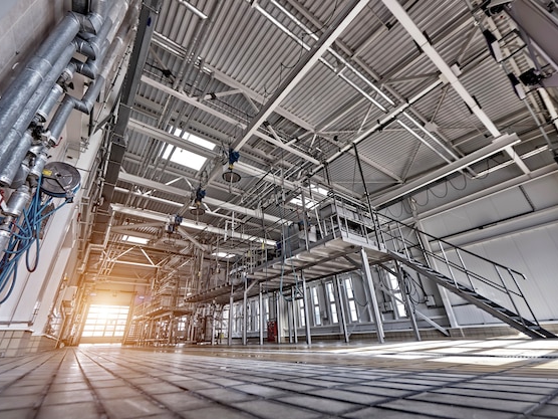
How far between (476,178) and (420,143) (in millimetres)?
2969

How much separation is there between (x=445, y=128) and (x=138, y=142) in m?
10.1

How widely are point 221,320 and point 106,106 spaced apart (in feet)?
34.4

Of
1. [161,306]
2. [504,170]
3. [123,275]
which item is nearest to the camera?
[504,170]

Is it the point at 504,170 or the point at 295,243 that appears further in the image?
the point at 504,170

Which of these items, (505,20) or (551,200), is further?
(551,200)

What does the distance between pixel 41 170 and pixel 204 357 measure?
3.07 metres

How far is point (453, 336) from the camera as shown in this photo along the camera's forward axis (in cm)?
851

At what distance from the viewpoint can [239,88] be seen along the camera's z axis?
654 centimetres

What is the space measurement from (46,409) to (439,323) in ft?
36.2

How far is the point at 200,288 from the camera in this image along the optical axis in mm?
12437

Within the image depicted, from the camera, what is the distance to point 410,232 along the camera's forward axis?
10.9m

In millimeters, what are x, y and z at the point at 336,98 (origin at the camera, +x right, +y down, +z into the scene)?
(1663, -3235, 7316)

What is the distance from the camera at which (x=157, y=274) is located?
18.2 m

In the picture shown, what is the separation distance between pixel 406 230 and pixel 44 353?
1277 centimetres

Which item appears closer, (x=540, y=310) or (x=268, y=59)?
(x=268, y=59)

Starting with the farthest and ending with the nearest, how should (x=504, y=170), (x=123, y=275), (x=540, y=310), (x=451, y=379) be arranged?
(x=123, y=275), (x=504, y=170), (x=540, y=310), (x=451, y=379)

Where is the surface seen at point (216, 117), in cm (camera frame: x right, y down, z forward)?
(-197, -286, 754)

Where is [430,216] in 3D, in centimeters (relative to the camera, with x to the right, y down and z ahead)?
(624, 29, 1059)

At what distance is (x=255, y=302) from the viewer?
16.0 metres

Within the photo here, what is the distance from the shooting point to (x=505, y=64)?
690cm

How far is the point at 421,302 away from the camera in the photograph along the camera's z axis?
32.0 ft

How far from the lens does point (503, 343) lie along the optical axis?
385cm
